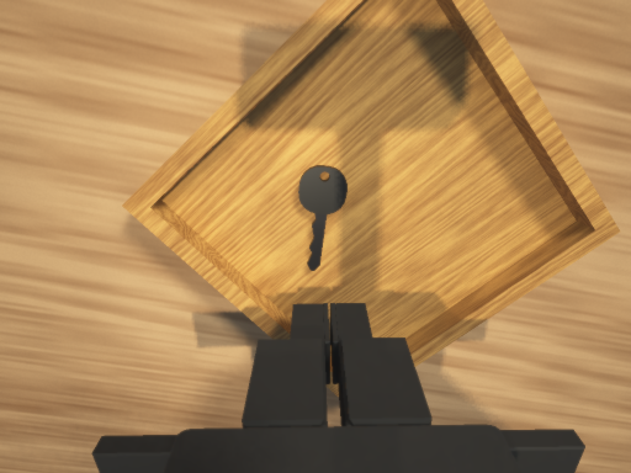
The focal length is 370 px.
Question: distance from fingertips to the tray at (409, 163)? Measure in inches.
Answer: 2.9 inches

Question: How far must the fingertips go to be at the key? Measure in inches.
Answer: 2.0 inches

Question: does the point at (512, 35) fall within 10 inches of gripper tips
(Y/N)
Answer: Y

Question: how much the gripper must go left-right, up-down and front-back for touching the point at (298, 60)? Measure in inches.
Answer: 0.5 inches to the left; 4.0 inches up; 0.4 inches forward

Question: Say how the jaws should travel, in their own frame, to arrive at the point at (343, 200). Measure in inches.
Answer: 0.2 inches to the right; 1.9 inches up; 0.7 inches forward

